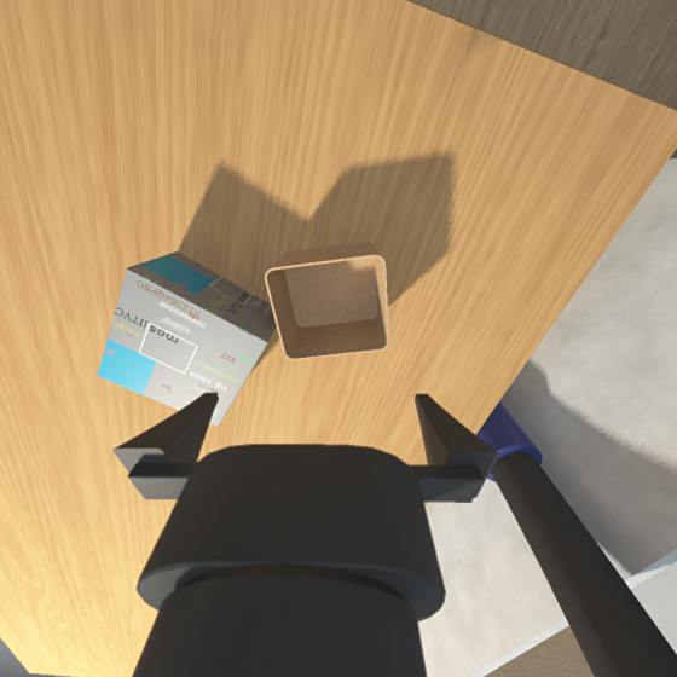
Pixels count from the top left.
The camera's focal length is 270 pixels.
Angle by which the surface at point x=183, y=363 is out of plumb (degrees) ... 90 degrees
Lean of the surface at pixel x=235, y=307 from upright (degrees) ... 0 degrees
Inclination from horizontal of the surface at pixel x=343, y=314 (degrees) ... 0 degrees
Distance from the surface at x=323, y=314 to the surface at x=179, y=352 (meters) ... 0.154 m
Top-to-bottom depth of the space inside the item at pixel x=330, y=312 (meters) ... 0.073 m
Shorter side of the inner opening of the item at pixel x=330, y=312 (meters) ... 0.087 m
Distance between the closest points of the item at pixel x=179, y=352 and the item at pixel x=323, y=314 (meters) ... 0.010 m
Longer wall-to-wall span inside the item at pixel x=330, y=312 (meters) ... 0.099 m
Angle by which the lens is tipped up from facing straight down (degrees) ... 27 degrees
